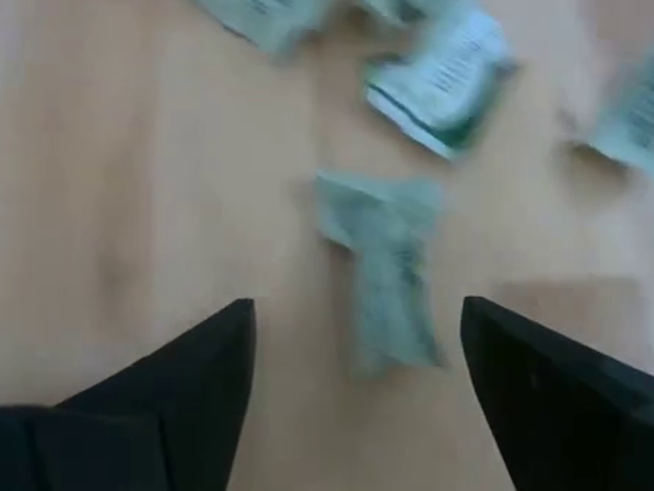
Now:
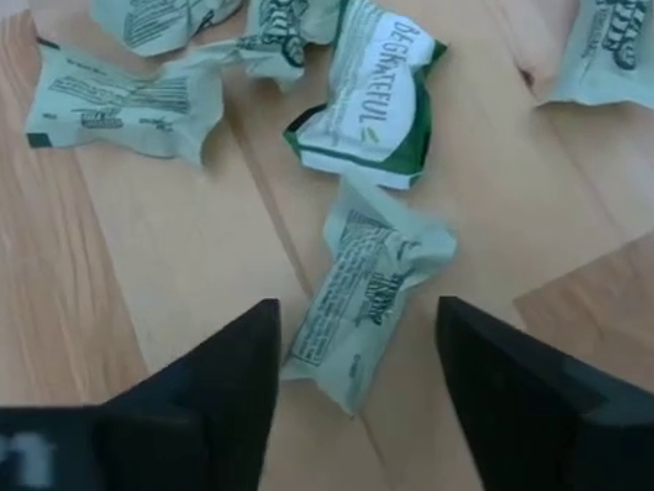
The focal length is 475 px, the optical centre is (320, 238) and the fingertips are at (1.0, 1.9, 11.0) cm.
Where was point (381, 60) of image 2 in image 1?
[467, 46]
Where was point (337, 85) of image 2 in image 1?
[422, 47]
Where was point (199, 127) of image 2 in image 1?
[286, 24]
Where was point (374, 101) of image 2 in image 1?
[447, 75]
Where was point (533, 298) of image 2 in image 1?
[501, 293]
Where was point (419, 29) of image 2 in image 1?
[504, 39]
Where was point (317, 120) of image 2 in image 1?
[393, 68]
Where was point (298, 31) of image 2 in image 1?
out of view
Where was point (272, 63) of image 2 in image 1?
[382, 0]
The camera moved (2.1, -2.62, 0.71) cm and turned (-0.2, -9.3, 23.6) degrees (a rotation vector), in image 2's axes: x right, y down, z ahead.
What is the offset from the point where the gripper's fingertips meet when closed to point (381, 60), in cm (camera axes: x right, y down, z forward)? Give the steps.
In image 1: (467, 46)
Lens distortion: small
Corrected for the turn = (467, 46) rotated by (0.2, 9.3, -23.6) degrees = (457, -27)
Shift in y = -27 − 60 = -87 px
Pixels from centre = -27 − 238 = -265 px
Depth = (focal length × move down − pixels from centre × move ahead) / shift = (475 × (-2.62) − (-265) × 0.71) / (-87) = (-1244.5 − (-188.15)) / (-87) = -1056.35 / (-87) = 12.1 cm
Right of the camera = (x − centre x) × depth / focal length = (381 − 320) × 12.1 / 475 = 1.6 cm
Down from the camera = (y − centre y) × depth / focal length = (60 − 238) × 12.1 / 475 = -4.5 cm
Offset = (right, down, depth) − fingertips = (1.6, -4.5, 12.1) − (1.0, 1.9, 11.0) = (0.6, -6.4, 1.1) cm
Between the fingers? no
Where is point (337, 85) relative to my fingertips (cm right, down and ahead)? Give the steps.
In image 1: (422, 47)
Lens distortion: small
Corrected for the turn = (422, 47) rotated by (0.2, 9.3, -23.6) degrees = (414, -3)
Shift in y = -3 − 85 = -88 px
Pixels from centre = -3 − 238 = -241 px
Depth = (focal length × move down − pixels from centre × move ahead) / shift = (475 × (-2.62) − (-241) × 0.71) / (-88) = (-1244.5 − (-171.11)) / (-88) = -1073.39 / (-88) = 12.2 cm
Right of the camera = (x − centre x) × depth / focal length = (337 − 320) × 12.2 / 475 = 0.4 cm
Down from the camera = (y − centre y) × depth / focal length = (85 − 238) × 12.2 / 475 = -3.9 cm
Offset = (right, down, depth) − fingertips = (0.4, -3.9, 12.2) − (1.0, 1.9, 11.0) = (-0.6, -5.8, 1.2) cm
Between the fingers? no
